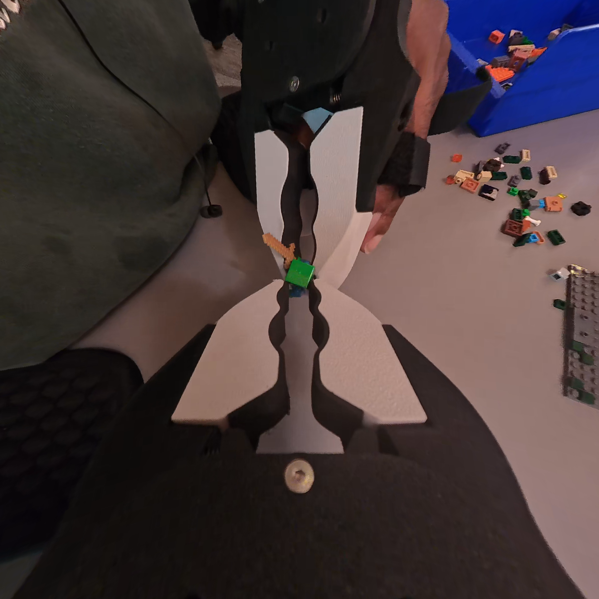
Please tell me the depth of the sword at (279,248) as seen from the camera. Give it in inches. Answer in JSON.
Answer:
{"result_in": 5.6}
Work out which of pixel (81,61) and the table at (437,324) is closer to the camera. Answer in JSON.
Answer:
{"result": "pixel (81,61)"}
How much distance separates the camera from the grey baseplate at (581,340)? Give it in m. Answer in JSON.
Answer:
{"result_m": 0.212}
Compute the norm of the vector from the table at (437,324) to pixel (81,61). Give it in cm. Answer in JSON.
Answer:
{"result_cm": 31.6}
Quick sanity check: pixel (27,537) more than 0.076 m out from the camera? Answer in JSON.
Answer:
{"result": true}
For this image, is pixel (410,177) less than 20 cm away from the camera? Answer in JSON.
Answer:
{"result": true}
